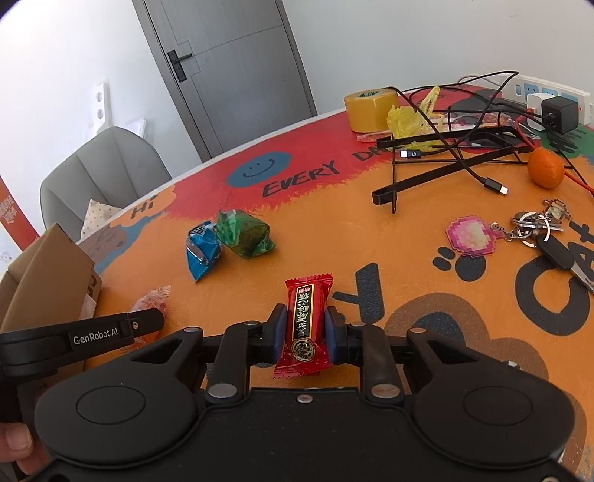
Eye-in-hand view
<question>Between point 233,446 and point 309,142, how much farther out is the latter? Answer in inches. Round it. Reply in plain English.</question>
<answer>The distance from the camera to point 309,142 exceeds that to point 233,446 by 14 in.</answer>
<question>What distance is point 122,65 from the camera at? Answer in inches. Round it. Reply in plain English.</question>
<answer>The camera sees point 122,65 at a depth of 46 in.</answer>
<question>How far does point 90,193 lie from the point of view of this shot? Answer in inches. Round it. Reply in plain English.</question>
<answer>The camera sees point 90,193 at a depth of 28 in.</answer>
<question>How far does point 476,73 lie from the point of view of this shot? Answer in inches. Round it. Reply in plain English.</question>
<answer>The distance between the lens and point 476,73 is 19 in.</answer>
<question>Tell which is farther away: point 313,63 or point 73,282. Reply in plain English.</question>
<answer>When point 313,63 and point 73,282 are compared by camera distance, the farther is point 313,63.</answer>
